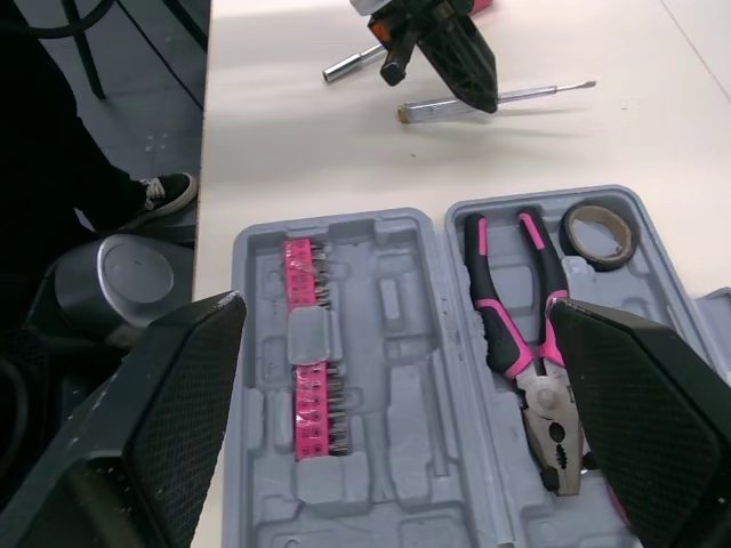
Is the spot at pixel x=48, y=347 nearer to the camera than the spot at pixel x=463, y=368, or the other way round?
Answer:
spot at pixel x=463, y=368
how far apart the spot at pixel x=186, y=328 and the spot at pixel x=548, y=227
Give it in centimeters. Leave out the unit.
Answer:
24.2
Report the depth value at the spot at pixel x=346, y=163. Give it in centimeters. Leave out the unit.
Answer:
31.0
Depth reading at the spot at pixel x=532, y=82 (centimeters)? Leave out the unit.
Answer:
33.5
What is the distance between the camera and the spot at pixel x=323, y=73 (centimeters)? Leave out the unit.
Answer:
34.5
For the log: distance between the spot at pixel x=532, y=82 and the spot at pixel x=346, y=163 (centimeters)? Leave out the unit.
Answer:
15.8
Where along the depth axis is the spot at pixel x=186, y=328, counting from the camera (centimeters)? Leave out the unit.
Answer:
7.2
